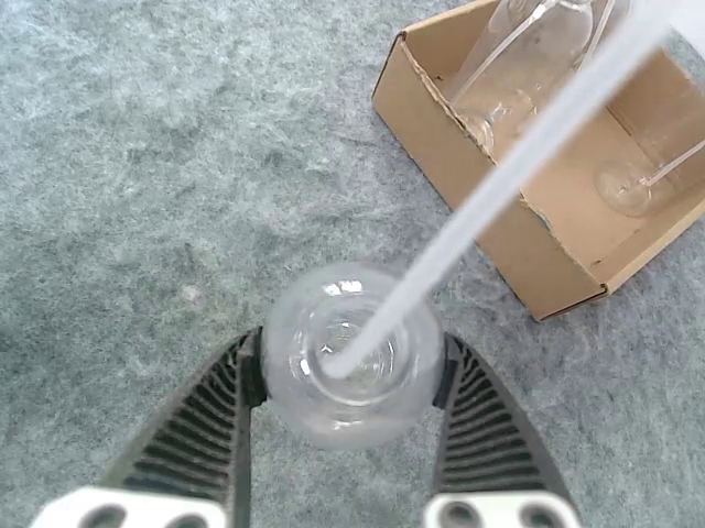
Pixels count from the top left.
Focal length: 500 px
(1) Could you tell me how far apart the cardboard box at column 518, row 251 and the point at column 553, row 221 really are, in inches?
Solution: 3.3in
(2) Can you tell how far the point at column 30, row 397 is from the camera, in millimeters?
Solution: 189mm
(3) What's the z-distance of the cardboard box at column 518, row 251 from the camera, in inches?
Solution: 9.6in
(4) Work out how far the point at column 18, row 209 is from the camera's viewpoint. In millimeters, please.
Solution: 214mm
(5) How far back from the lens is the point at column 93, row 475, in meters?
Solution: 0.185m
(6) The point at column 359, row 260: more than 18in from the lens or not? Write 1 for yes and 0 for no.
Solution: 0
